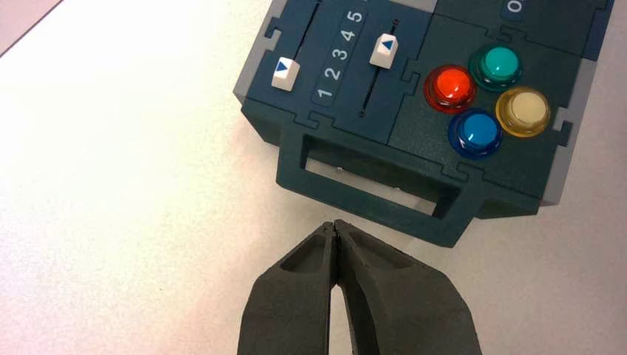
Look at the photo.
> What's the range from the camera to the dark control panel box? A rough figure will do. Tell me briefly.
The distance from the camera to the dark control panel box is 204 millimeters.
